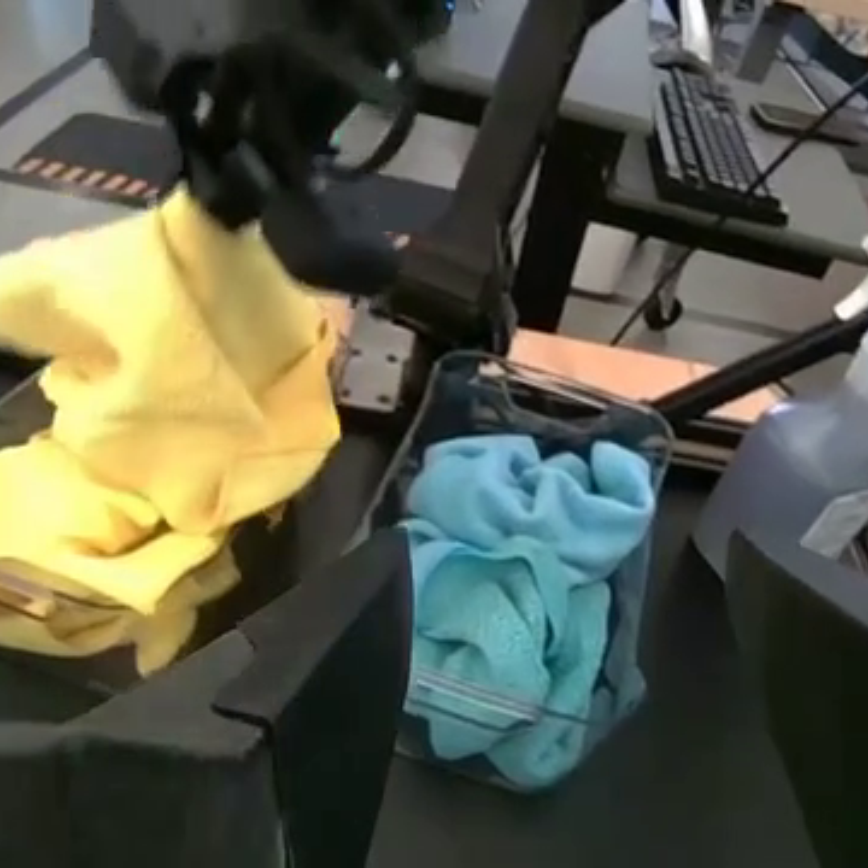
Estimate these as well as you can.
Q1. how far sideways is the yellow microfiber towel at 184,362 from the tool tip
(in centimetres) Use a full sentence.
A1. For the fingers to line up with the yellow microfiber towel at 184,362, the hand should shift 16.1 centimetres left.

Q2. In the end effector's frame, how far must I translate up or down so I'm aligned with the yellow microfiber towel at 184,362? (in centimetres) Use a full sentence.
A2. The gripper's vertical error to the yellow microfiber towel at 184,362, expressed in its own frame, is 3.6 centimetres down.

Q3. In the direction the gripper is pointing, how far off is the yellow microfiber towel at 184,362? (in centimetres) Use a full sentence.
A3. Moving straight along its axis, the tool tip reaches the level of the yellow microfiber towel at 184,362 after 26.4 centimetres.

